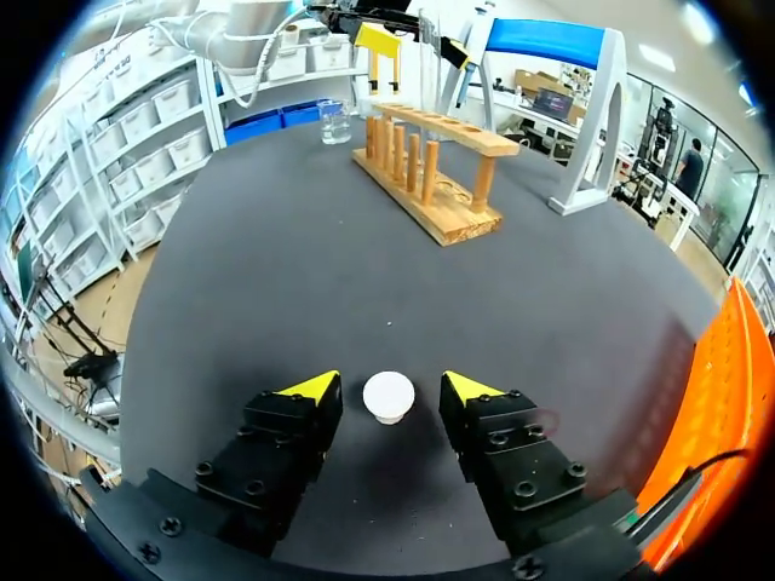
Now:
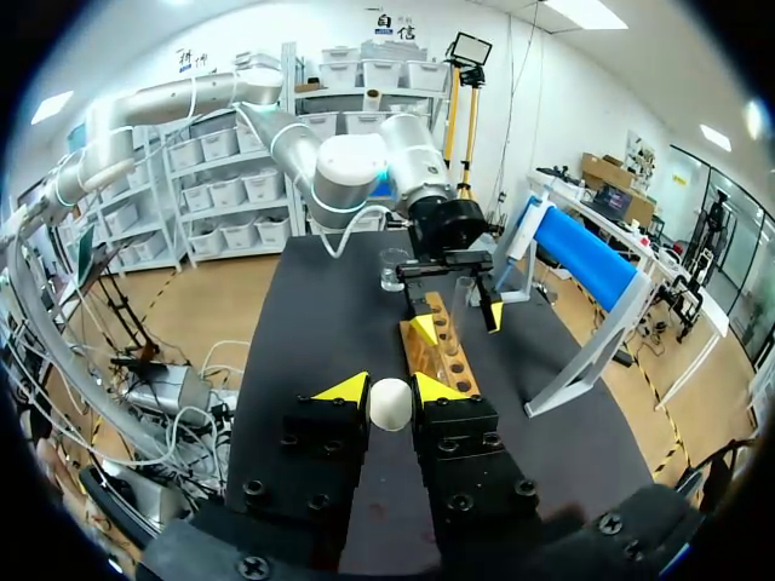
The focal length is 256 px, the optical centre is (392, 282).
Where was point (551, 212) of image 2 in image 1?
[500, 21]
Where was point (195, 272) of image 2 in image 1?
[137, 265]
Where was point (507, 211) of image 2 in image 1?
hidden
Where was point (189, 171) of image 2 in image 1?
[113, 158]
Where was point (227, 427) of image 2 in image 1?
hidden
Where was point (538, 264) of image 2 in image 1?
hidden
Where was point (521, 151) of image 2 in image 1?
hidden
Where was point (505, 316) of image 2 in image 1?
hidden
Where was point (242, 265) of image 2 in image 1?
hidden
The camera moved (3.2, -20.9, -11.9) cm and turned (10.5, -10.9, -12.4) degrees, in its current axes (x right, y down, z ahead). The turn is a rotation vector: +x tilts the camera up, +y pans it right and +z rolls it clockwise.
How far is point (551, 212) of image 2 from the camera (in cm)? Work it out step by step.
Same point in image 1: (500, 21)
Lens distortion: too large to triangulate
Depth ≈ 36.2 cm
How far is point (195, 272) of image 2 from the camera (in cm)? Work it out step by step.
Same point in image 1: (137, 265)
Lens distortion: too large to triangulate
Depth ≈ 192.9 cm
